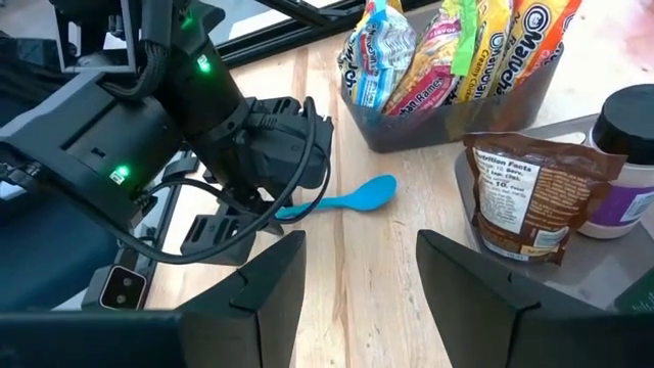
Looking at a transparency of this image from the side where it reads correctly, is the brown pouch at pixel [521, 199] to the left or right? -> right
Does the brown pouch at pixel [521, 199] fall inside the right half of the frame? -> yes
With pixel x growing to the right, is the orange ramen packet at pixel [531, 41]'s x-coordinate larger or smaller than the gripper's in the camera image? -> larger
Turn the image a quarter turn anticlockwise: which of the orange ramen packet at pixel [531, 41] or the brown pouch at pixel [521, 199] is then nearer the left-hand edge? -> the orange ramen packet
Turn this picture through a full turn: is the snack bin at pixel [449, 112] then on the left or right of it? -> right
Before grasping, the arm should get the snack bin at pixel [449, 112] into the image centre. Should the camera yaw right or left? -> right
